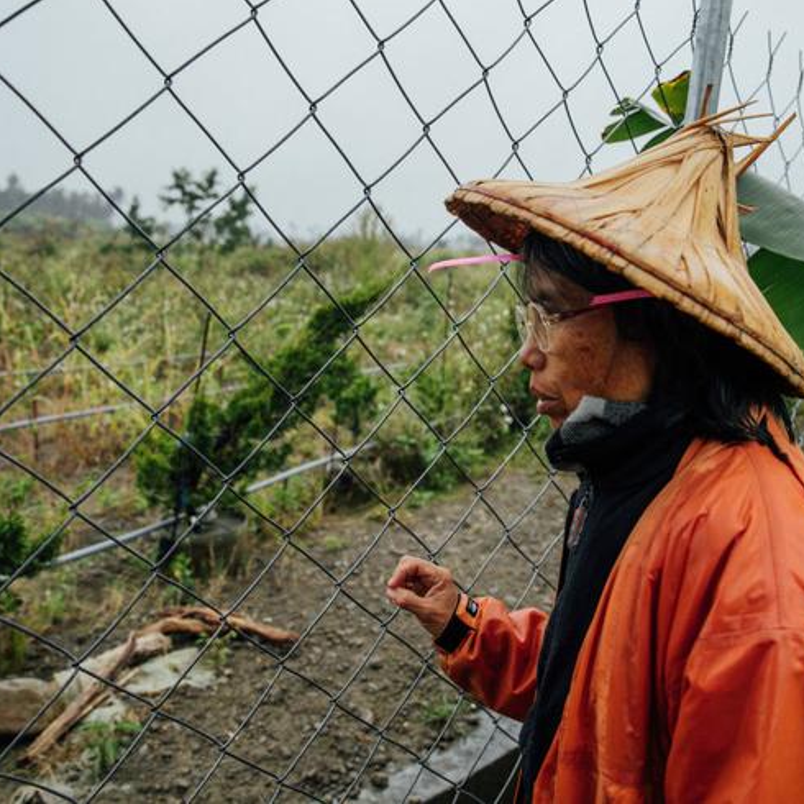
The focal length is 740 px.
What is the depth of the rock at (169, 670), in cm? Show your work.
Opposite edges: (122, 683), (214, 670)
True size ~ 34.3 cm
Apparent size = sqrt((214 - 122)**2 + (683 - 670)**2) = 93 px
Depth = focal length * true size / apparent size = 740 * 34.3 / 93 = 272.9 cm
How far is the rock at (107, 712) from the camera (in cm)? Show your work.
Opposite edges: (81, 723), (130, 707)
True size ~ 17.2 cm
Apparent size = sqrt((130 - 81)**2 + (723 - 707)**2) = 52 px
Depth = focal length * true size / apparent size = 740 * 17.2 / 52 = 244.8 cm
